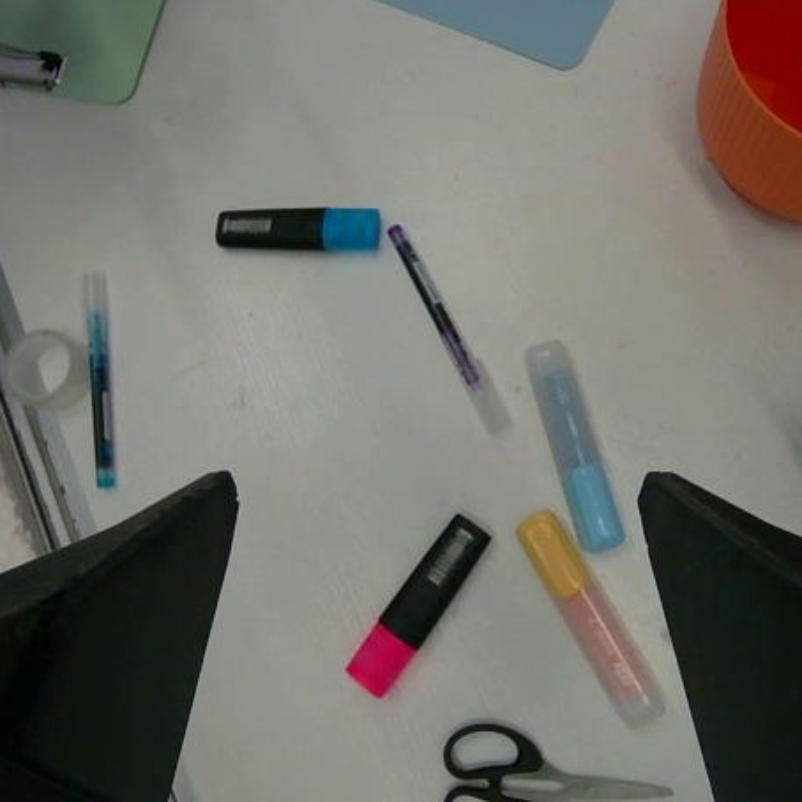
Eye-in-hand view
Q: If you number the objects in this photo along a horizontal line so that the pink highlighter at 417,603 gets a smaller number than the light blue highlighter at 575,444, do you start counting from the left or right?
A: left
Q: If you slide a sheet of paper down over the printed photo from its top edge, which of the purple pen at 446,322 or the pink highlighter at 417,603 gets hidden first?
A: the purple pen
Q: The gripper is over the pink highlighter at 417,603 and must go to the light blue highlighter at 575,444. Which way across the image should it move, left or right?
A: right
